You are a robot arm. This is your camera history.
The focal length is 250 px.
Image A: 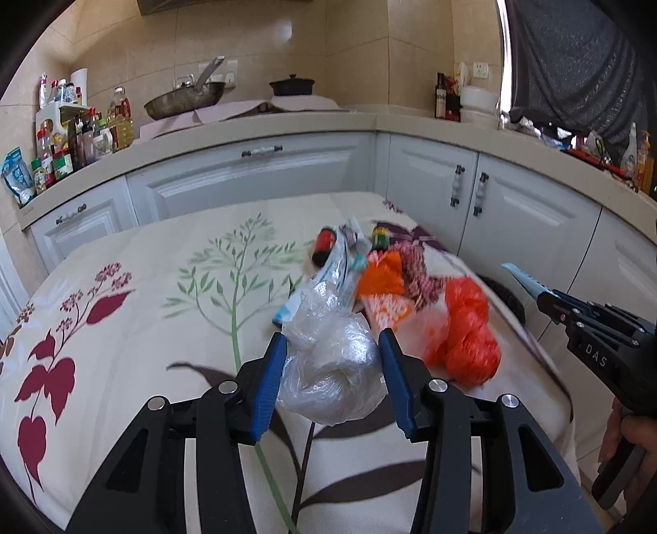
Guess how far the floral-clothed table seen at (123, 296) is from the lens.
9.3 inches
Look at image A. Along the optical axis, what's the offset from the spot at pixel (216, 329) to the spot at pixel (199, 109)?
15.6 inches
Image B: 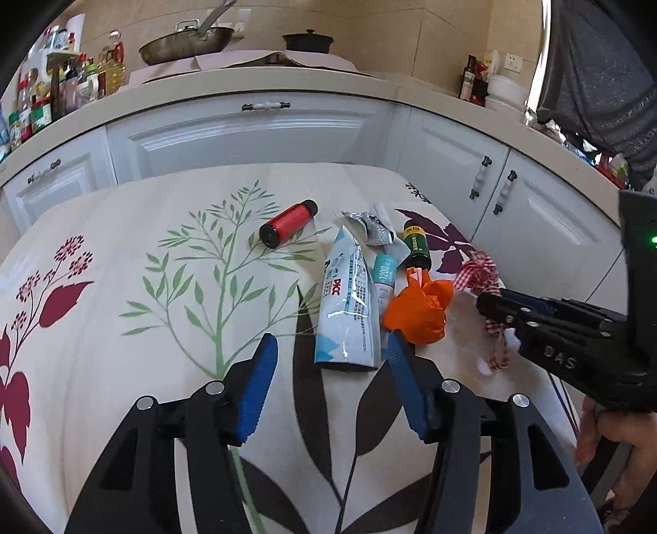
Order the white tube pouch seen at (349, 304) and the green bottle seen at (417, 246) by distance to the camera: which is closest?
the white tube pouch
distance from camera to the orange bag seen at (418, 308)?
5.9 inches
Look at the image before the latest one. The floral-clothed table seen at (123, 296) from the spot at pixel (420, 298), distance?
13.6 inches
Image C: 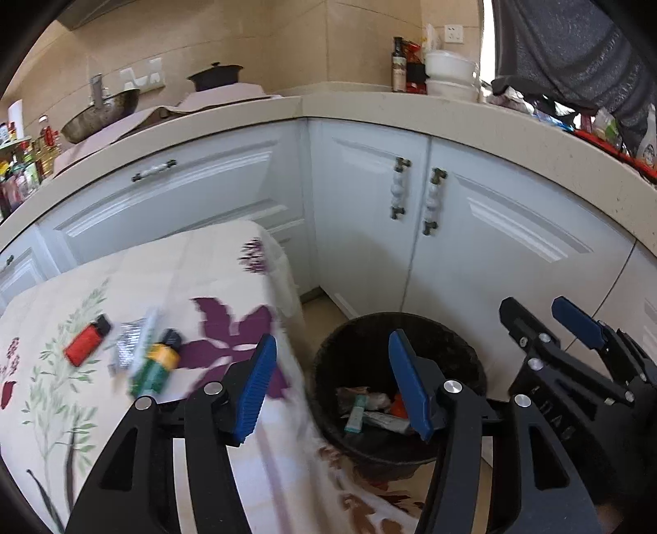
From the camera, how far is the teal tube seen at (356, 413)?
15.4 inches
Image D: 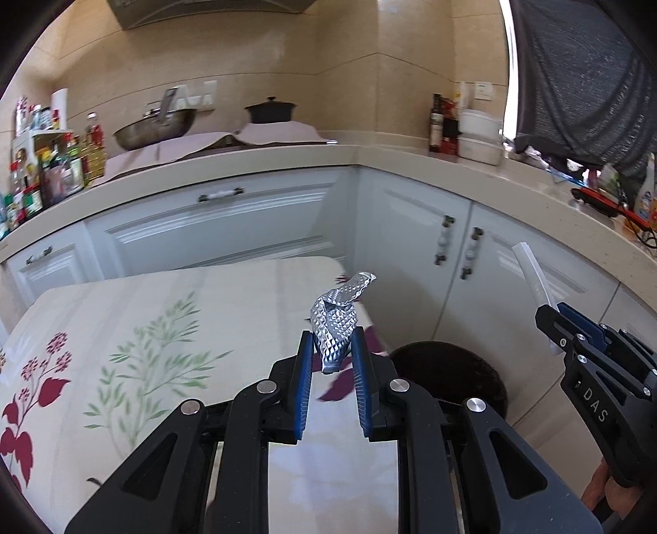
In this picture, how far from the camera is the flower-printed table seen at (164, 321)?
11.4 inches
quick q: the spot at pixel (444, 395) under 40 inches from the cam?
yes
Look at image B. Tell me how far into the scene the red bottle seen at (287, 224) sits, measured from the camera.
8.6 inches
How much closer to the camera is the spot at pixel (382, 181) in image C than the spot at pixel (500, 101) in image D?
6.9 inches
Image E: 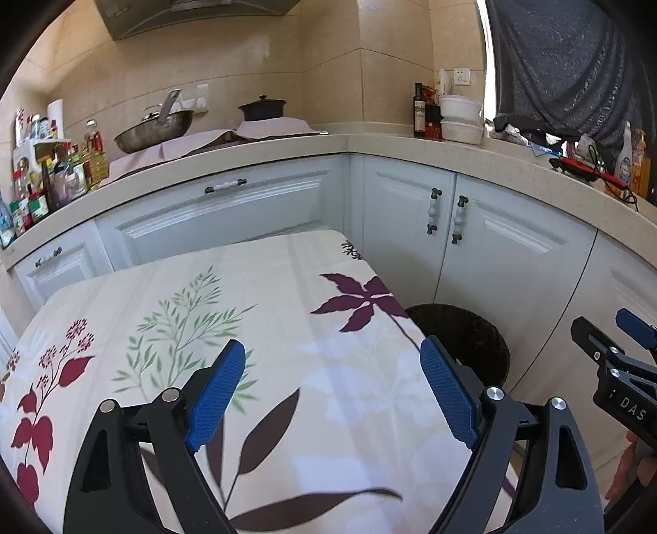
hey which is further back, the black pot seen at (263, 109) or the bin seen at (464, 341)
the black pot
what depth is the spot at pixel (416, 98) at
30.0 inches
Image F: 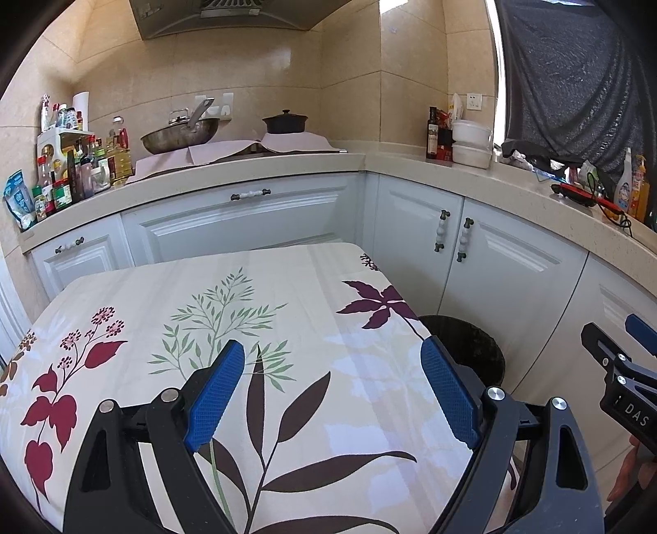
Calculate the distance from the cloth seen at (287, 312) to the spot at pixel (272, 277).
4.1 inches
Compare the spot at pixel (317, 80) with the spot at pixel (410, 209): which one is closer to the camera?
the spot at pixel (410, 209)
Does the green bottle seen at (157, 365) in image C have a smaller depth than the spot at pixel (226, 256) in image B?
yes
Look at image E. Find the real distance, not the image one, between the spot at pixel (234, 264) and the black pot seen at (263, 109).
28.2 inches
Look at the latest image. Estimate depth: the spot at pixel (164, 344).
10.5 inches
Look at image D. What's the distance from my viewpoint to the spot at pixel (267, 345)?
10.6 inches
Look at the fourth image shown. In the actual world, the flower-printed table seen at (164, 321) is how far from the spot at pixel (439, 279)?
22.6 inches
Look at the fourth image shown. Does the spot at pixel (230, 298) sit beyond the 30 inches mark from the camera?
no
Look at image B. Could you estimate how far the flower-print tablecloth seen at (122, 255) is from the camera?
7.4 inches
